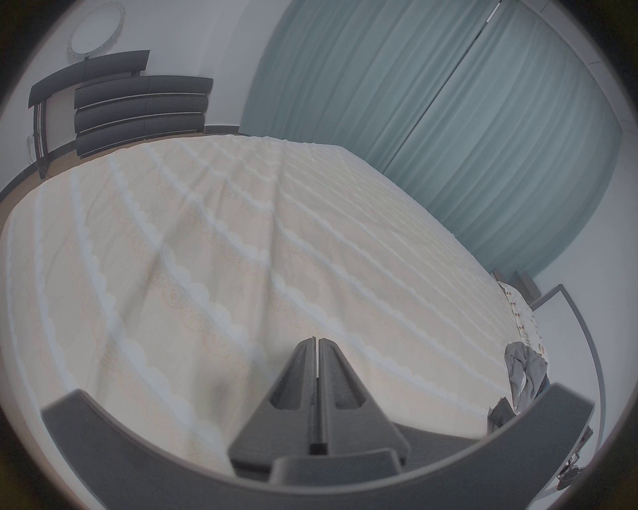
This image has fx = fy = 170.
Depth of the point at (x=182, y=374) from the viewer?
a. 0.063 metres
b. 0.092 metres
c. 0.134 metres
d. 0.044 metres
b
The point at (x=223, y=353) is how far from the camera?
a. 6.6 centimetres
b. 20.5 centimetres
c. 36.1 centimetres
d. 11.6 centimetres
d
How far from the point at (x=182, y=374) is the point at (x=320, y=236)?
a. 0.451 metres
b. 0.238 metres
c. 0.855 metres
b
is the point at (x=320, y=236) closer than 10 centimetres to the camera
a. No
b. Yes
a
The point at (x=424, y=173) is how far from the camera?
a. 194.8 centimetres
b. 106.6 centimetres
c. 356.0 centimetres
b
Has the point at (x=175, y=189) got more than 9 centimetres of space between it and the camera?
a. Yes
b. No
a
